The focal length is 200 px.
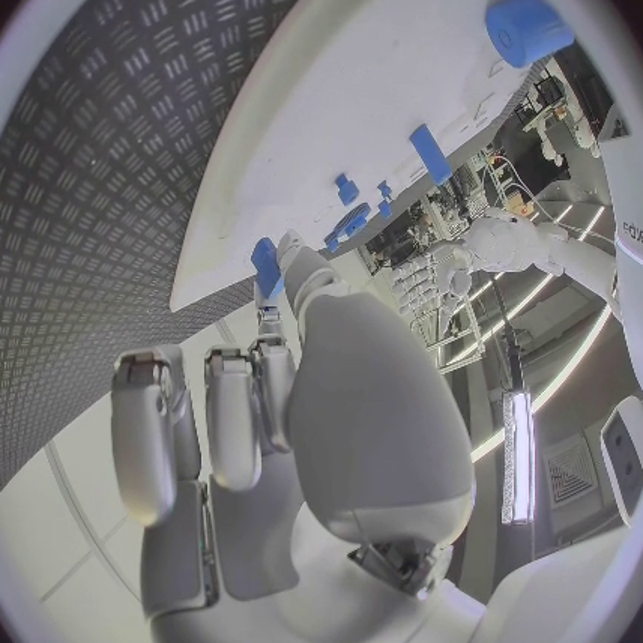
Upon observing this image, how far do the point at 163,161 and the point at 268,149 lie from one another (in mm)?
41

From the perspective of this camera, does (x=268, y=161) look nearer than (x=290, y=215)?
Yes

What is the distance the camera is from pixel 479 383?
8.060 ft

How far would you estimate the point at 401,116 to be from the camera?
91mm

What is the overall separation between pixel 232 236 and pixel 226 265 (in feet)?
0.135

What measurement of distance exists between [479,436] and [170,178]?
10.341 ft

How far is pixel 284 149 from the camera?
0.071m

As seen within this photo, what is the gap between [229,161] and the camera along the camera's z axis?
0.066 metres

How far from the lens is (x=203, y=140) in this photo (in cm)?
5.9

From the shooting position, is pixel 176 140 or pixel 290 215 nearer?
pixel 176 140

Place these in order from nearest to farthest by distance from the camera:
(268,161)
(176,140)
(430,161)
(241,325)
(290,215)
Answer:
(176,140) < (268,161) < (430,161) < (290,215) < (241,325)

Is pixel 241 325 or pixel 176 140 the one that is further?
pixel 241 325

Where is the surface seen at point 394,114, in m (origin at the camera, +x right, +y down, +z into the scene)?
(0.041, -0.091, 0.087)

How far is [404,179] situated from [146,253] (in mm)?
328

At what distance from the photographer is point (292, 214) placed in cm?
15.9

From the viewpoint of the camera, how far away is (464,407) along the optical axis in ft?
7.911

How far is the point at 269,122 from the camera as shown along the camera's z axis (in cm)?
5.5

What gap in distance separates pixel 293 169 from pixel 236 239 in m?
0.069

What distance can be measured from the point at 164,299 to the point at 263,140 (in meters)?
0.129

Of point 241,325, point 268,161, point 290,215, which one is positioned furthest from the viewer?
point 241,325

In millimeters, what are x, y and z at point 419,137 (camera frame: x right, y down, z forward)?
(73, -108, 117)

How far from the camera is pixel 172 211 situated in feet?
0.246

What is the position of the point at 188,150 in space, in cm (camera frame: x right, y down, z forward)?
(-5.0, -5.3, 5.8)
